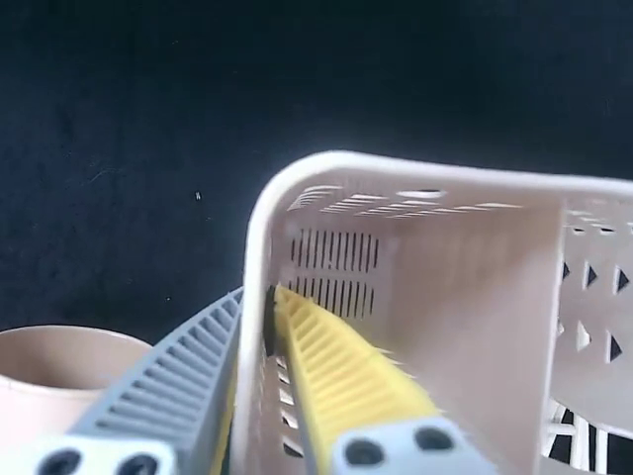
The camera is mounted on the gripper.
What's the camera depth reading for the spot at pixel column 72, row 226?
Approximately 0.238 m.

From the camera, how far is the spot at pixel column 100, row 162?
Looks like 0.242 m.

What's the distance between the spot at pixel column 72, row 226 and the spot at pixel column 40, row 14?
They're about 0.121 m apart.

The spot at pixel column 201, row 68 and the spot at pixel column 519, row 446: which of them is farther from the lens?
The spot at pixel column 201, row 68, it's more distant.

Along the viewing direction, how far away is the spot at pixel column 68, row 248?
I'd estimate 0.236 m.

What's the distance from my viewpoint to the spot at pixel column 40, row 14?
The depth is 0.249 m.

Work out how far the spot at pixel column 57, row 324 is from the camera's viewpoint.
I'd say 0.231 m.

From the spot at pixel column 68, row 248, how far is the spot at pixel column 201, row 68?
That's roughly 0.120 m.

